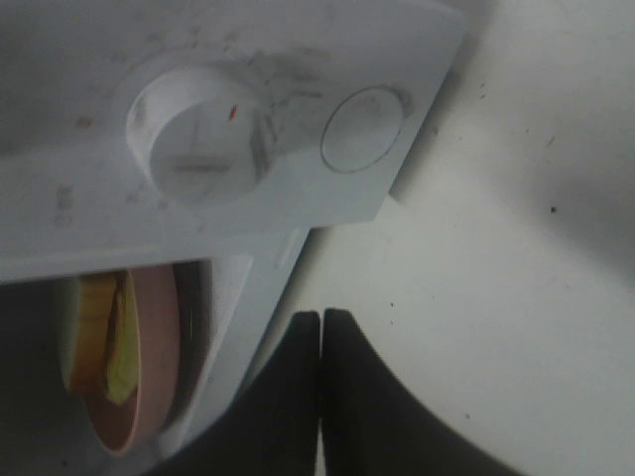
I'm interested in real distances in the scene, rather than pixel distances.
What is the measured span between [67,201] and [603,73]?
0.163 metres

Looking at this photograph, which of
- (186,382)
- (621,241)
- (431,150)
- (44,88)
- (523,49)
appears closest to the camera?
(44,88)

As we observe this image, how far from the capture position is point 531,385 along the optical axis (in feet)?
0.598

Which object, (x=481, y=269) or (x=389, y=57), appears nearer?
(x=389, y=57)

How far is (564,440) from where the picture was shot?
0.569ft

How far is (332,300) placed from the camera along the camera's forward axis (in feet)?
0.902

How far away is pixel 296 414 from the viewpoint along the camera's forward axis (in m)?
0.075

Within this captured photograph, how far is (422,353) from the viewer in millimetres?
224

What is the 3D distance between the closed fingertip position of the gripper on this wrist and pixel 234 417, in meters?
0.048

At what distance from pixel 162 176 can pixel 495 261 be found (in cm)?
12.9

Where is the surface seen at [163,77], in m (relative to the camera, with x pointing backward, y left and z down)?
(-0.125, 0.039, -0.035)

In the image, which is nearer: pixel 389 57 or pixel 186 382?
pixel 389 57

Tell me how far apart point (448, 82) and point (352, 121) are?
0.058 meters

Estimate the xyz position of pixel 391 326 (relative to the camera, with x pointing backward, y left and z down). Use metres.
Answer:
(-0.239, -0.036, 0.052)

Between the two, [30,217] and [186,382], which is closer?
[30,217]

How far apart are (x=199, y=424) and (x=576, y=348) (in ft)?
0.825

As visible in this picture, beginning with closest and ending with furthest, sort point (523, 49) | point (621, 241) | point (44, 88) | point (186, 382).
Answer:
point (44, 88) < point (621, 241) < point (523, 49) < point (186, 382)

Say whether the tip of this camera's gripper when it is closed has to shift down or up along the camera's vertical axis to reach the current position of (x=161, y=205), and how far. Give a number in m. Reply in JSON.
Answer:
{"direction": "up", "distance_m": 0.035}

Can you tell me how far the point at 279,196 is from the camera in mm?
175

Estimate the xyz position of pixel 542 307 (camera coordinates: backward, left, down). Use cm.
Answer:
(-17.7, -8.0, 3.2)

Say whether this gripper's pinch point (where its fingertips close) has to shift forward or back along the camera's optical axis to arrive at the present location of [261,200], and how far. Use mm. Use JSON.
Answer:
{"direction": "forward", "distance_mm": 52}

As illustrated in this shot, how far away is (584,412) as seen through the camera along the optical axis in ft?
0.549

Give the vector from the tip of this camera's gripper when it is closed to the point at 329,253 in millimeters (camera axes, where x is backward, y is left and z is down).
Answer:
(-154, -7, -12)

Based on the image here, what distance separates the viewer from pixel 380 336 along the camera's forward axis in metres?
0.246

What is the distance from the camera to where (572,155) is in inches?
6.50

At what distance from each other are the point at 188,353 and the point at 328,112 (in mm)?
208
